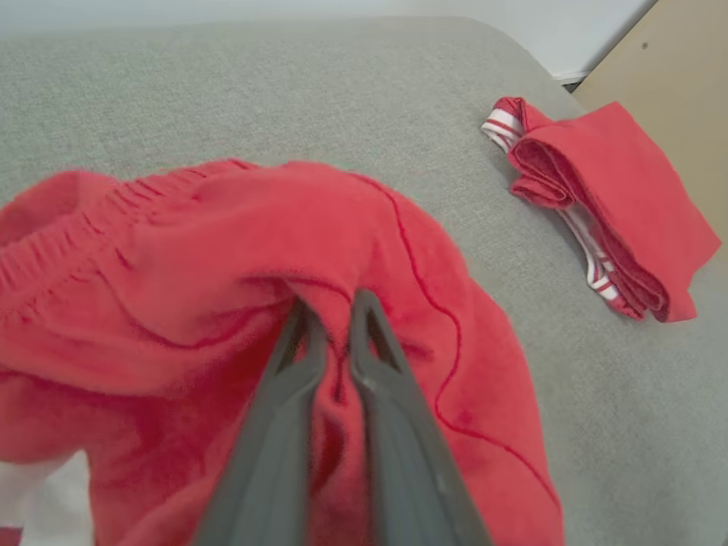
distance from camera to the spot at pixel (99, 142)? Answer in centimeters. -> It's 21.8 centimeters away.
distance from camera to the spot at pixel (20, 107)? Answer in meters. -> Around 0.210 meters.
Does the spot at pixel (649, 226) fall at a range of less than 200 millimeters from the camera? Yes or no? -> No
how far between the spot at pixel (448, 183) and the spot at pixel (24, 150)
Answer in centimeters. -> 25.6 centimeters
